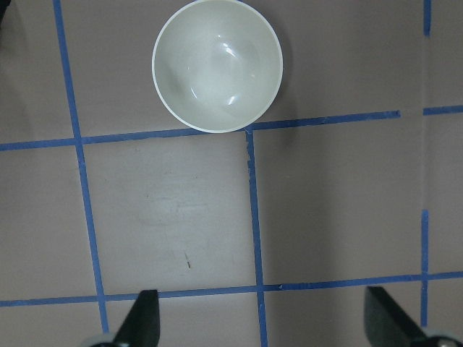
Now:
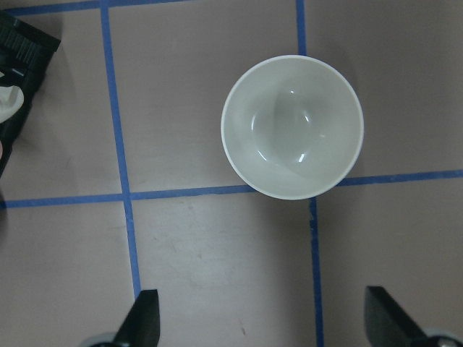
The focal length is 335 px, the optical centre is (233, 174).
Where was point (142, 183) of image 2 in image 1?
[92, 128]
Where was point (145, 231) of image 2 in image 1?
[96, 173]
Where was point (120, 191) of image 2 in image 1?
[72, 136]
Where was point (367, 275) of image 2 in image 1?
[301, 212]
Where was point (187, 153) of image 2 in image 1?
[131, 99]
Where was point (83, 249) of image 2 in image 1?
[40, 191]
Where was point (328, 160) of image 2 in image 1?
[256, 100]
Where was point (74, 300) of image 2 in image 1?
[34, 238]
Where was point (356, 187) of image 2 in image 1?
[288, 129]
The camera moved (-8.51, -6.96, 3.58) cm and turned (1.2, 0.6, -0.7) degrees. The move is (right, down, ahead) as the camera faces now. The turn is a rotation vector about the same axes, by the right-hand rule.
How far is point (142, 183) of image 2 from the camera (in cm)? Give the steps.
Same point in image 1: (92, 128)
Lens distortion: small
Without the rotation = (92, 128) rotated by (-1.2, -0.6, 0.7) degrees = (89, 133)
Parallax in x = 89 - 142 = -53 px
Pixels from centre = 89 - 233 = -144 px
Depth = (focal length * move right - pixels from centre * move ahead) / parallax = (335 * (-8.51) - (-144) * 3.58) / (-53) = (-2850.85 - (-515.52)) / (-53) = -2335.33 / (-53) = 44.1 cm
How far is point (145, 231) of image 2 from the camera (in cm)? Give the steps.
Same point in image 1: (96, 173)
Lens distortion: small
Without the rotation = (96, 173) rotated by (-1.2, -0.6, 0.7) degrees = (92, 178)
Parallax in x = 92 - 145 = -53 px
Pixels from centre = 92 - 233 = -141 px
Depth = (focal length * move right - pixels from centre * move ahead) / parallax = (335 * (-8.51) - (-141) * 3.58) / (-53) = (-2850.85 - (-504.78)) / (-53) = -2346.07 / (-53) = 44.3 cm
